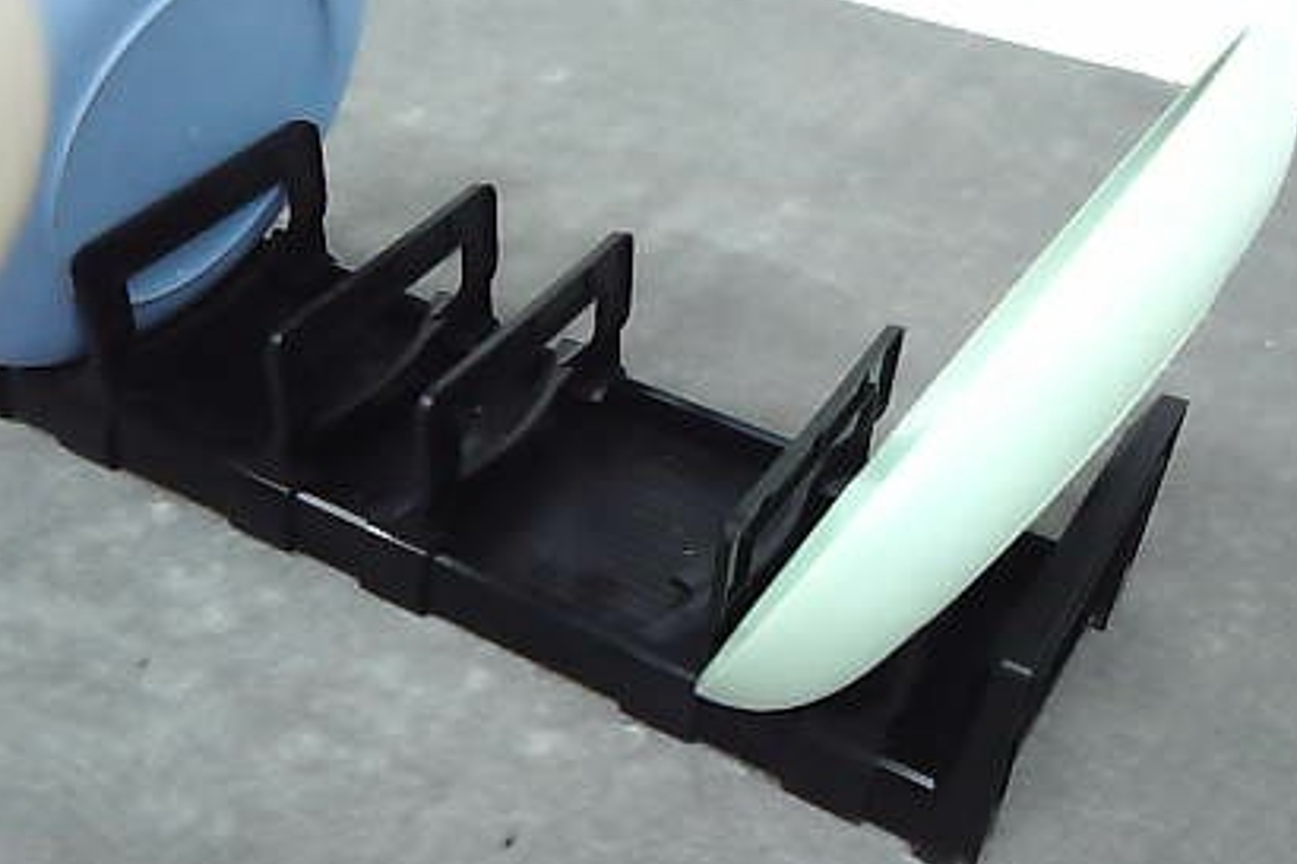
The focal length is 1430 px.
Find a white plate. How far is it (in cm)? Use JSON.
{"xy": [1051, 371], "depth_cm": 25.6}
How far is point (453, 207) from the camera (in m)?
0.44
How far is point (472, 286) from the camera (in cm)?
46.8
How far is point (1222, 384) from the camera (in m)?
0.52
